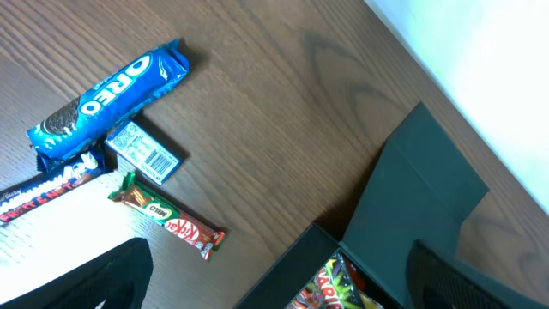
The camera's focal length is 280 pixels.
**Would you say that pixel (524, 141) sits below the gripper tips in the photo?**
no

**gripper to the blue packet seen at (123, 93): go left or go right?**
left

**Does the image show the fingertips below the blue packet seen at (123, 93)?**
yes

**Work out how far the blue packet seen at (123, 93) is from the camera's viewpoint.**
about 11.3 inches

